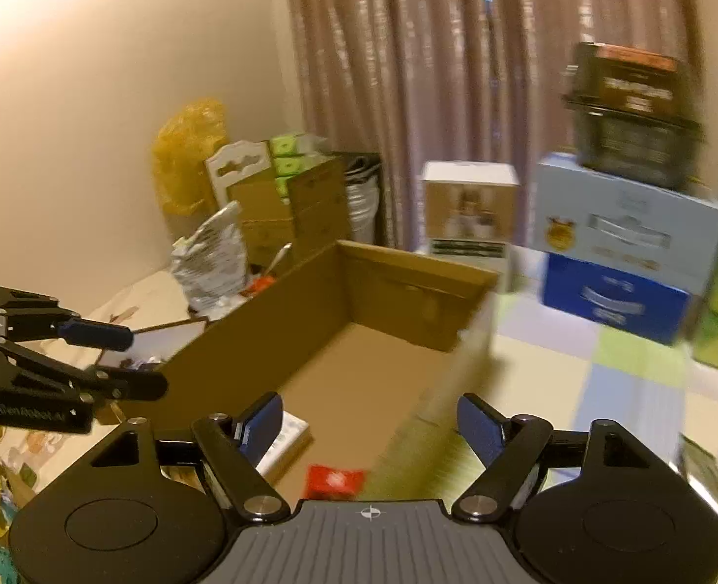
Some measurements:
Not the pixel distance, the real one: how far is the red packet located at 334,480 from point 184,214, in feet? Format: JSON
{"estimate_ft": 4.5}
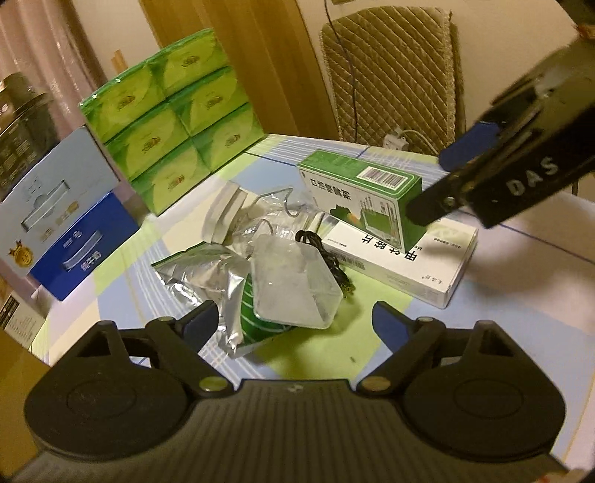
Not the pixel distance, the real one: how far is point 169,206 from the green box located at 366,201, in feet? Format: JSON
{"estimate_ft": 1.2}
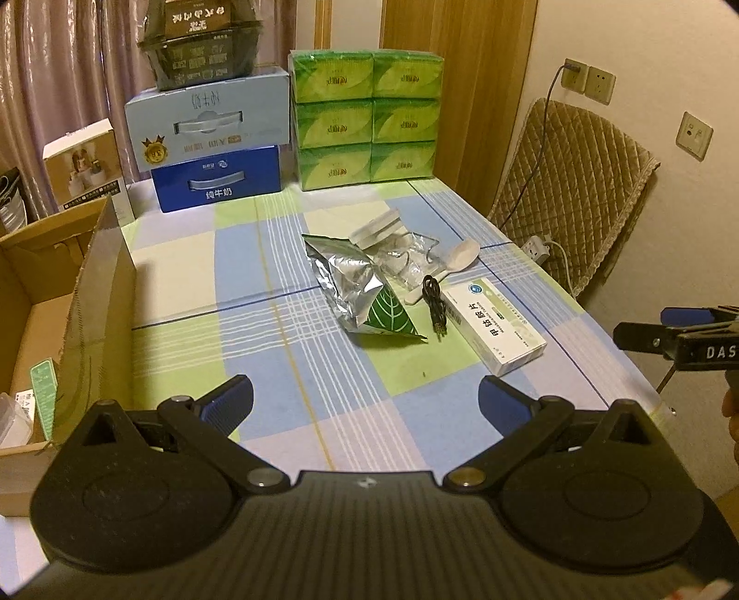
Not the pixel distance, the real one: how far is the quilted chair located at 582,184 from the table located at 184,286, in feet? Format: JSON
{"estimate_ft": 3.0}
